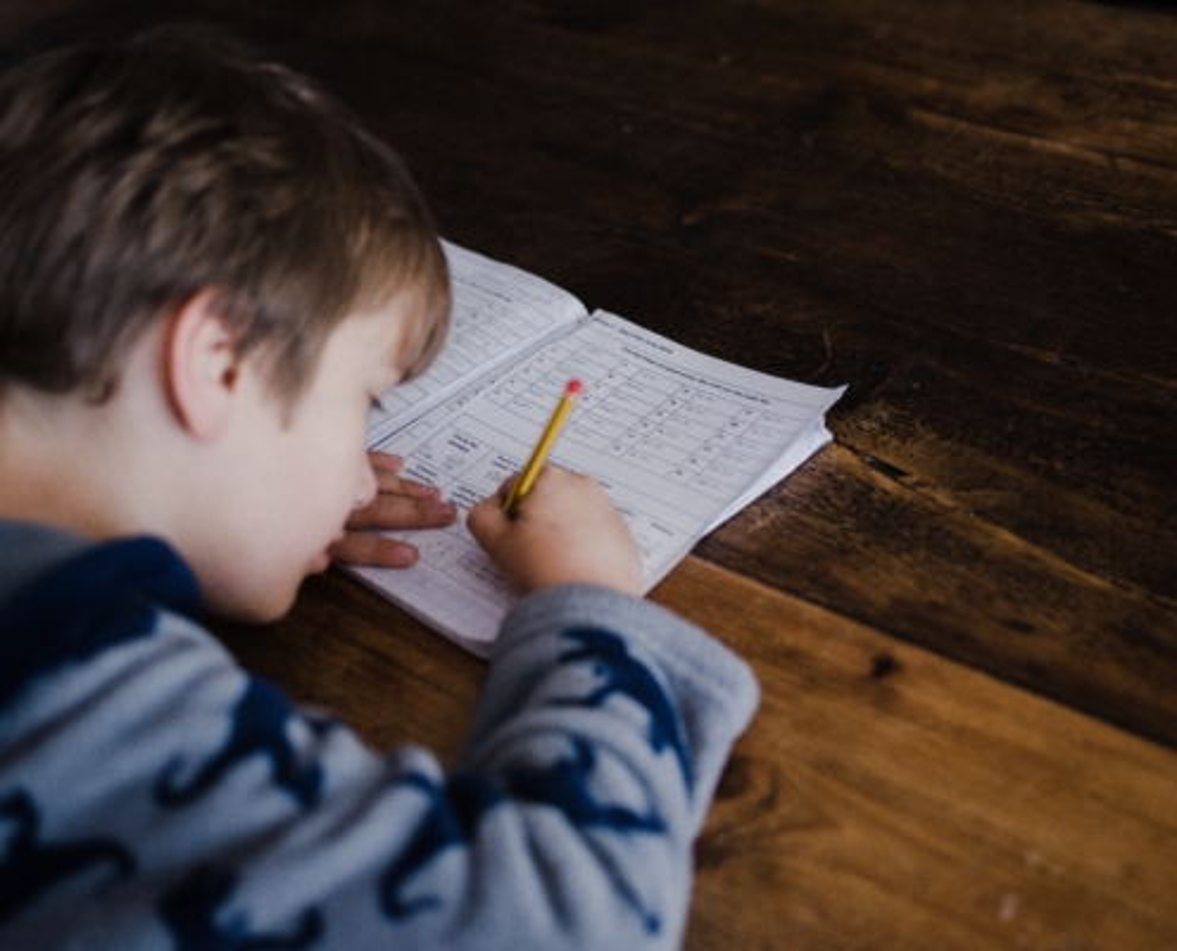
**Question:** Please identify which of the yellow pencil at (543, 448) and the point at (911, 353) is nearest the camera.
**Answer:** the yellow pencil at (543, 448)

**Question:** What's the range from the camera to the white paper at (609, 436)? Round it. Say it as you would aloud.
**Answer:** thirty-nine inches

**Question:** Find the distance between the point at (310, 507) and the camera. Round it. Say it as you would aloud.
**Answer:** thirty-five inches

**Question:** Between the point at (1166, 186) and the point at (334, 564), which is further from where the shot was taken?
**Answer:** the point at (1166, 186)

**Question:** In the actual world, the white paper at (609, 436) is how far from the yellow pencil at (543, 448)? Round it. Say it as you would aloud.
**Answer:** four inches

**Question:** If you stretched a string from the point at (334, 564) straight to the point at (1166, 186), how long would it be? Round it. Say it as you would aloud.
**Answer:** twenty-four inches

